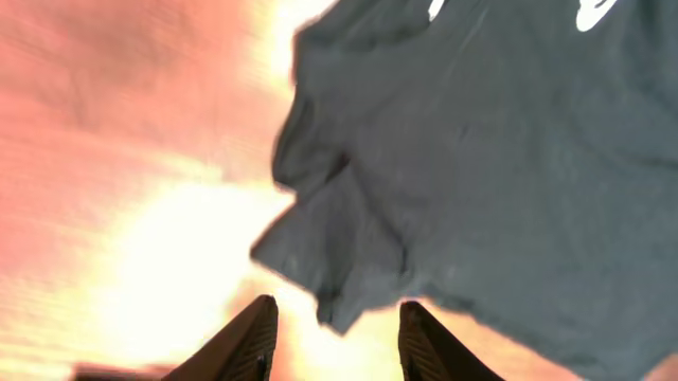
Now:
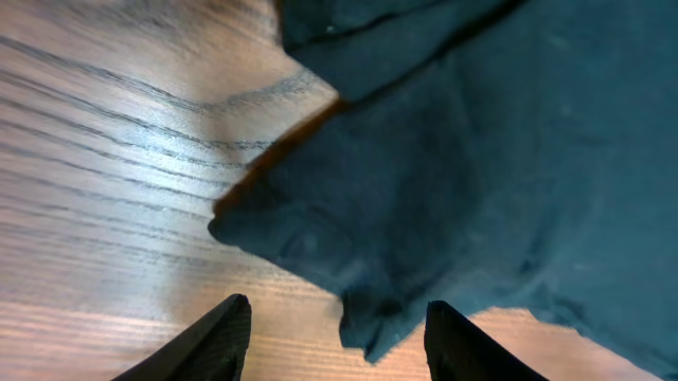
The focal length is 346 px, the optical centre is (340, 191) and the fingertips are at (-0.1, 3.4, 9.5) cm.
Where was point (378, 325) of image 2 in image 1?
[331, 306]
